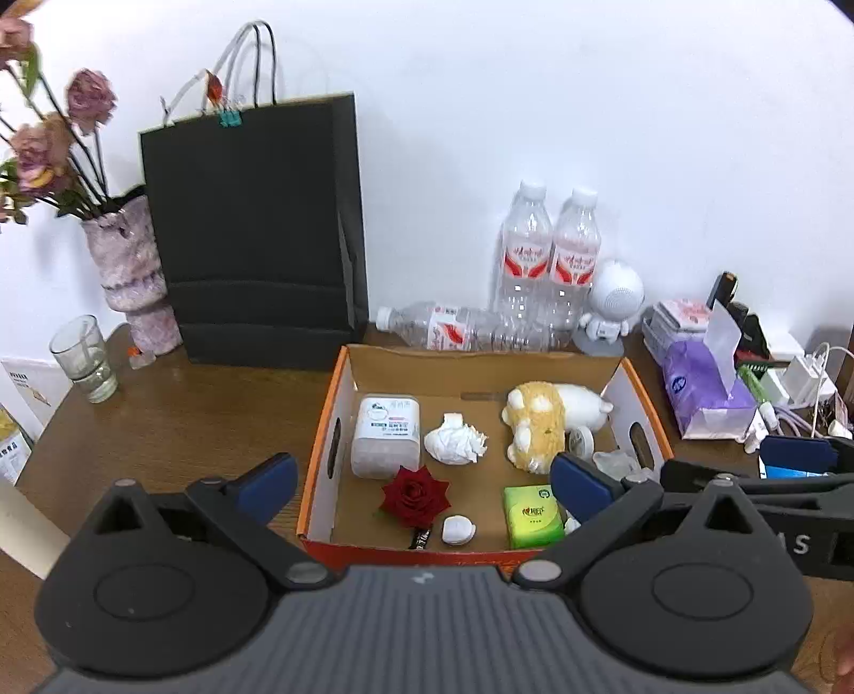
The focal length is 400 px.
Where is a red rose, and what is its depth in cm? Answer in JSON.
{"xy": [416, 499], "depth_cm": 32.9}
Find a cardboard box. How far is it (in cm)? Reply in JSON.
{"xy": [342, 526], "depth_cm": 33.9}
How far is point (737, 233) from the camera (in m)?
0.461
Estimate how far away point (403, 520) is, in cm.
33.0
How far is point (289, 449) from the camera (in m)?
0.406
